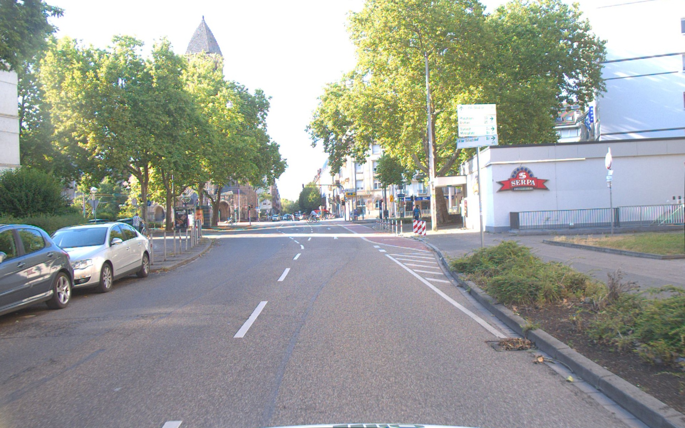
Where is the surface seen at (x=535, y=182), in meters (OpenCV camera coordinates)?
(9.94, -1.44, 30.55)

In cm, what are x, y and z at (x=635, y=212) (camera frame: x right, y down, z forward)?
(1516, 10, 3034)

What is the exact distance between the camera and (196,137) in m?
59.6

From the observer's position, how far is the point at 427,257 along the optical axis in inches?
769

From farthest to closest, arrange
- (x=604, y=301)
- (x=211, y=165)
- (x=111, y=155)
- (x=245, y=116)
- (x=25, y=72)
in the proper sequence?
1. (x=245, y=116)
2. (x=211, y=165)
3. (x=111, y=155)
4. (x=25, y=72)
5. (x=604, y=301)

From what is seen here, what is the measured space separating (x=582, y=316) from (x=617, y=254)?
9.69 metres

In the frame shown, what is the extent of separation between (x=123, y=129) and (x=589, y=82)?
3643cm

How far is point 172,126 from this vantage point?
54557 millimetres

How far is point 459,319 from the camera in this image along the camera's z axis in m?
8.31

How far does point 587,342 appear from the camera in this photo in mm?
6289

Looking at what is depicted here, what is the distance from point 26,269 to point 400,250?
1626 cm

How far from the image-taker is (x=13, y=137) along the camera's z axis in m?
36.9

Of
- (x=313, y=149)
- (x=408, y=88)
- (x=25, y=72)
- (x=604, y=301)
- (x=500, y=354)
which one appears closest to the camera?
(x=500, y=354)

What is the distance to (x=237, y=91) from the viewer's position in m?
78.7

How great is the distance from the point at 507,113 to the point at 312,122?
16.8 metres

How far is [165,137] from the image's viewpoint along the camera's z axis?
52.3 meters

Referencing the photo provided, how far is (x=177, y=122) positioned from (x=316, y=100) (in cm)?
1427

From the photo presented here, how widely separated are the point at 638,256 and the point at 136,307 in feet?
41.0

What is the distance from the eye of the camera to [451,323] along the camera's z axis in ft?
26.5

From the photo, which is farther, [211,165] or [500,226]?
[211,165]

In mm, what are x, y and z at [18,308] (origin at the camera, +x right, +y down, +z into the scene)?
(-5016, 1416, 8760)

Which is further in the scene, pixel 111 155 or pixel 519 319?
pixel 111 155

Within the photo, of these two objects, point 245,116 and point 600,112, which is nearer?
point 600,112
